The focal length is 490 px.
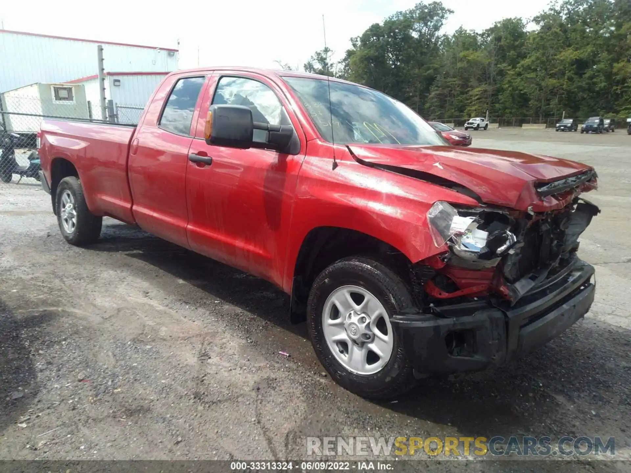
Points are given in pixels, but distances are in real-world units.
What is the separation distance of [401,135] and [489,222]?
4.83 feet

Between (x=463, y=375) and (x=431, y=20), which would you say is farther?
(x=431, y=20)

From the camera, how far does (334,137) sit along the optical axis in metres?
3.23

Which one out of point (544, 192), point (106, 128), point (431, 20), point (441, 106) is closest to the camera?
point (544, 192)

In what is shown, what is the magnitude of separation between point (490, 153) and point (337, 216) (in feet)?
3.44

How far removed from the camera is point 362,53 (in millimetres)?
17766

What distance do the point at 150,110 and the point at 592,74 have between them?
73295 mm

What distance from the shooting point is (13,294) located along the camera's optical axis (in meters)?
4.27

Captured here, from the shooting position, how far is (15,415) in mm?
2646

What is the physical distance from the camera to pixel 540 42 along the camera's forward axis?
7100cm

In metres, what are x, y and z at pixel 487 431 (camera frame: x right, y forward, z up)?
(0.94, 2.66, -1.06)

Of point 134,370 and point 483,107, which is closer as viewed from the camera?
point 134,370

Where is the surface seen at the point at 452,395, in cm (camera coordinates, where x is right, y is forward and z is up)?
(84, 300, -97)

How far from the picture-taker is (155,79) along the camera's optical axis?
25.5 m

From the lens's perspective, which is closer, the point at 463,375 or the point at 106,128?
the point at 463,375

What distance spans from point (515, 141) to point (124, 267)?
3580 cm

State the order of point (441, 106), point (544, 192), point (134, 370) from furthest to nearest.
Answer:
1. point (441, 106)
2. point (134, 370)
3. point (544, 192)

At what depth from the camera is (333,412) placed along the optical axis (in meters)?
2.77

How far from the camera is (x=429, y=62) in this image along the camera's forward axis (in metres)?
60.0

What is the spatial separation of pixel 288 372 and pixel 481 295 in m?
1.34

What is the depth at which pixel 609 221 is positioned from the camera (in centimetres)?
784

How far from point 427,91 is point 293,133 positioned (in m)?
64.6

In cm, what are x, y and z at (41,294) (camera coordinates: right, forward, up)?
(-240, 429, -51)
